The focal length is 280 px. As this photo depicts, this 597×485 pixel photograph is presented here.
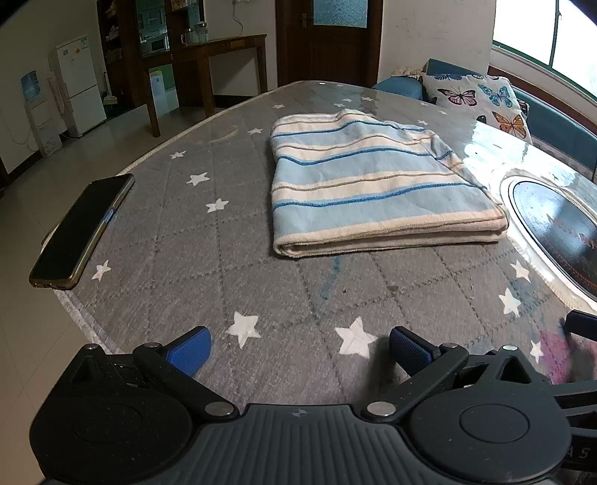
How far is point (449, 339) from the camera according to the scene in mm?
157

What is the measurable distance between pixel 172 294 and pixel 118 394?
0.132m

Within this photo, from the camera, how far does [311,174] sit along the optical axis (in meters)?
0.248

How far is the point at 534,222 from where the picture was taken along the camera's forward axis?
23.9 cm

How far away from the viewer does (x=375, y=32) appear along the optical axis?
1431 millimetres

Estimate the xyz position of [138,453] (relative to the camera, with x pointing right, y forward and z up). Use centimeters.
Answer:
(-3.4, 3.9, -3.9)

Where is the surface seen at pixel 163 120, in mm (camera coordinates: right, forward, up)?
(-1555, 2482, 1555)

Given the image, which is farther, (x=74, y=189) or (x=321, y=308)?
(x=74, y=189)

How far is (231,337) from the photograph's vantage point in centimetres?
15.9

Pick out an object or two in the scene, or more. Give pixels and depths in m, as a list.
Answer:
- dark phone (81, 231): 0.212 m
- round table (232, 238): 0.216 m
- blue-and-cream striped garment (369, 189): 0.224 m
- dark wooden side table (205, 68): 1.495 m

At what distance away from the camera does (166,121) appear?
2.424 m

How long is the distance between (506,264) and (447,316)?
94 mm

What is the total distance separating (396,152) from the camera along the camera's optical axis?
25.3 centimetres

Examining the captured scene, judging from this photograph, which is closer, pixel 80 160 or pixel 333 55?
pixel 333 55

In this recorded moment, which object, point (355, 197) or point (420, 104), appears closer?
point (355, 197)

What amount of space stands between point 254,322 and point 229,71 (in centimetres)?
283.5

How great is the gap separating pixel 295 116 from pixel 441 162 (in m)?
0.182

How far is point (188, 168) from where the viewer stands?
0.969ft
